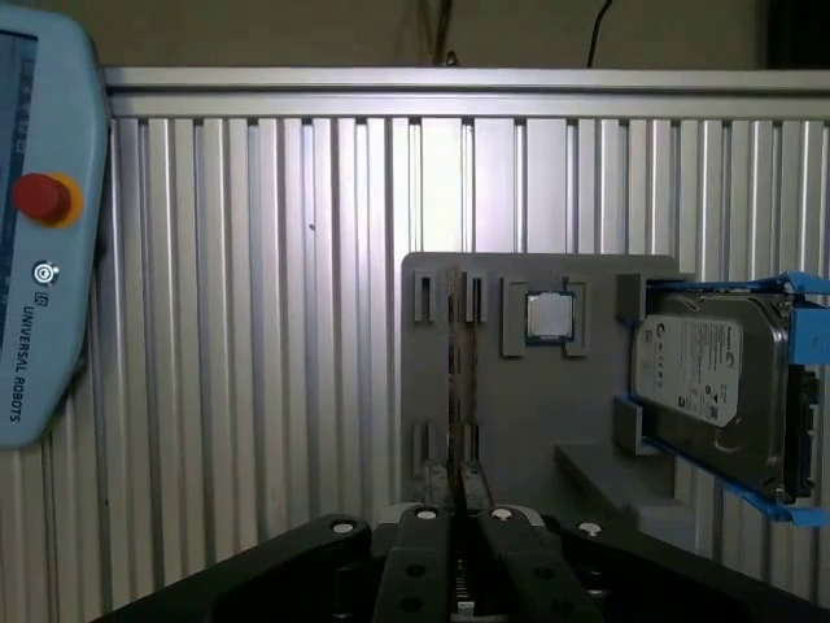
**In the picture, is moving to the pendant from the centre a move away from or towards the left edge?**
Towards.

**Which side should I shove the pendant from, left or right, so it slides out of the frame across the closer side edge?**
Right.

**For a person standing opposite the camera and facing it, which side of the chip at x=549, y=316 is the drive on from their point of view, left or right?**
Left.

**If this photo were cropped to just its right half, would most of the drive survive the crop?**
Yes.

